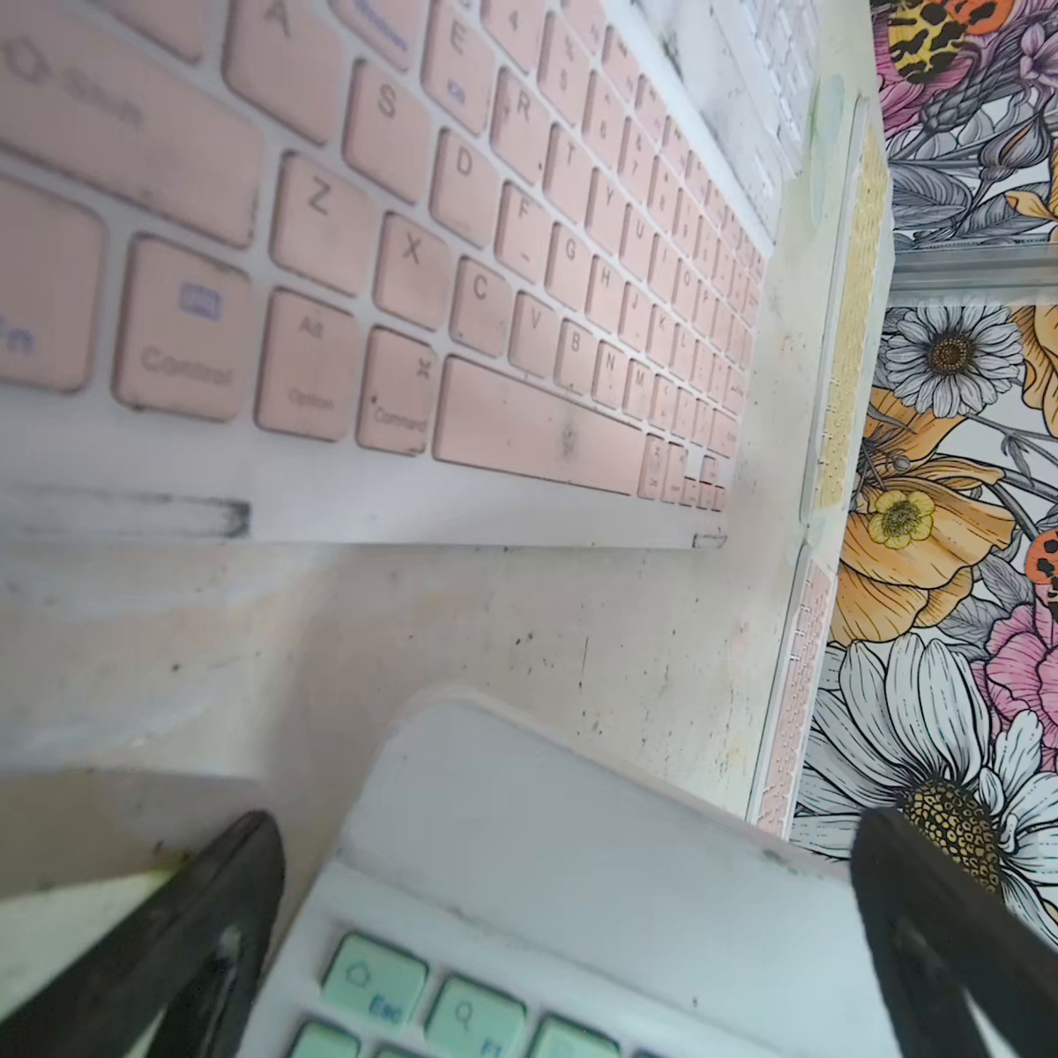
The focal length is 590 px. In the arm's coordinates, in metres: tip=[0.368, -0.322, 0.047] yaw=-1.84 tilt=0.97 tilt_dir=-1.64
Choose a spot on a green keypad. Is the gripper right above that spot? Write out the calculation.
Green keypad: at (372, 982)
Spot straight below the gripper: (409, 748)
Offset right in the picture ≈ -0.025 m
Offset up in the picture ≈ -0.016 m
Picture right, in the arm's axes = (cos(yaw), sin(yaw)) = (cos(-1.84), sin(-1.84)) = (-0.266, -0.964)
Picture up, in the arm's axes = (-sin(yaw), cos(yaw)) = (0.964, -0.266)
Move = offset right × picture right + offset up × picture up = -0.025 × (-0.266, -0.964) + (-0.016) × (0.964, -0.266) = (-0.009, 0.028) m
New position = tip + move = (0.368, -0.322) + (-0.009, 0.028) = (0.359, -0.294) m
Length of the move = √((-0.009)² + 0.028²) = 0.029 m
Lined up (within 0.02 m)? 0.029 ≥ 0.02, so no
